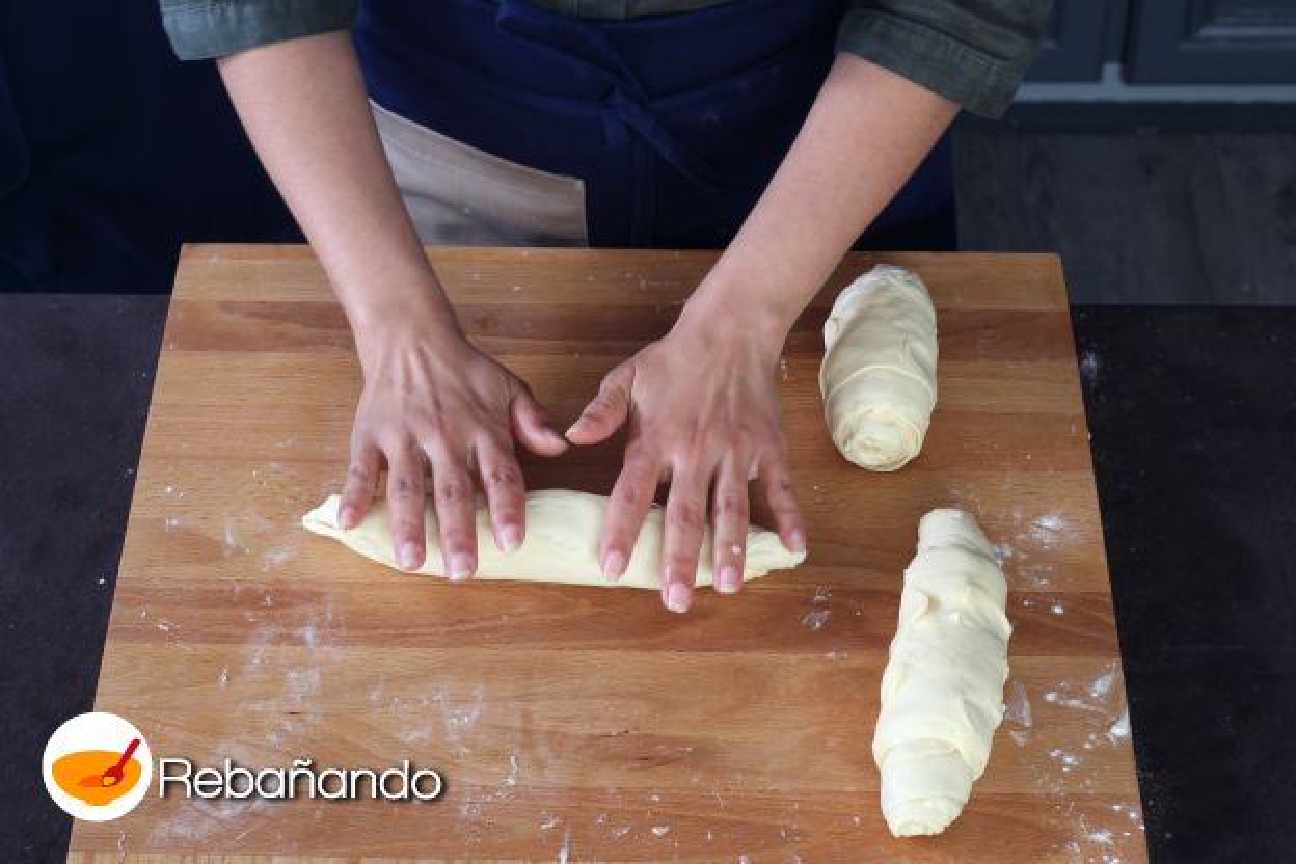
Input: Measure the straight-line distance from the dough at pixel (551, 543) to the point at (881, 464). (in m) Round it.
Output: 0.2 m
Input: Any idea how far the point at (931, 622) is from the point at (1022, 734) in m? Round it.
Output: 0.1 m
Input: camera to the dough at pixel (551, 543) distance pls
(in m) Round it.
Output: 1.5 m
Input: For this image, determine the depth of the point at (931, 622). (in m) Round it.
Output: 1.4 m
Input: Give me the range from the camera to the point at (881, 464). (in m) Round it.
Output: 1.5 m
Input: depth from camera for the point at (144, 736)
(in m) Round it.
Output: 1.4 m
